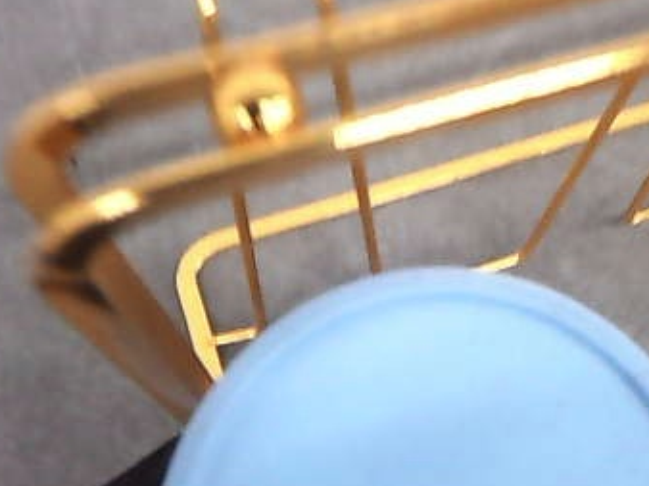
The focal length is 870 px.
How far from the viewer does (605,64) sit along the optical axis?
9.6 centimetres

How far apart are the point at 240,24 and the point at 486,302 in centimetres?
23.4

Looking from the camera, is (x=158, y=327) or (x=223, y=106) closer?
(x=223, y=106)

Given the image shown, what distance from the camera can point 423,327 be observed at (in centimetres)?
9.1

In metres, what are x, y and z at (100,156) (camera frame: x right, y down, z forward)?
(-0.070, -0.027, 0.288)

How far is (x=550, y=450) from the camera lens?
0.280ft

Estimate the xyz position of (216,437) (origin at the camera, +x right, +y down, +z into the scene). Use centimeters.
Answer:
(-1.1, 1.9, 8.8)

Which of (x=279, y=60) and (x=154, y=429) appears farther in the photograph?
(x=154, y=429)

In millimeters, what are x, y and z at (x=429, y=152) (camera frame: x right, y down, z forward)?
(34, -29, 279)

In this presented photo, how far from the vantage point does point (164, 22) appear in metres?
0.308

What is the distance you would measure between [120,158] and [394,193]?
0.288 ft

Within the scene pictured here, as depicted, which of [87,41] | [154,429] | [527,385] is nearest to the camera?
[527,385]

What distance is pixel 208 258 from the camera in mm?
271

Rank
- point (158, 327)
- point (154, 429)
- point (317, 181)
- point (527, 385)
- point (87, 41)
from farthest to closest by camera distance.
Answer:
point (87, 41), point (317, 181), point (154, 429), point (158, 327), point (527, 385)

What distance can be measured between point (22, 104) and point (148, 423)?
0.380ft

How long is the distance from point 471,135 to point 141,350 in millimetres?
173

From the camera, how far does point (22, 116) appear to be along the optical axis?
11.63 inches

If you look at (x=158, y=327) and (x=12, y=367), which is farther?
(x=12, y=367)

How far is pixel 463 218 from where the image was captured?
270 millimetres

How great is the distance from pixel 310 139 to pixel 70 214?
1.02 inches

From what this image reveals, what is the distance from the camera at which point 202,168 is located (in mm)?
90

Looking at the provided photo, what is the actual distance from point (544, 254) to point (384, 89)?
7.7 cm

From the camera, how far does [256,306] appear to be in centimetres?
24.8
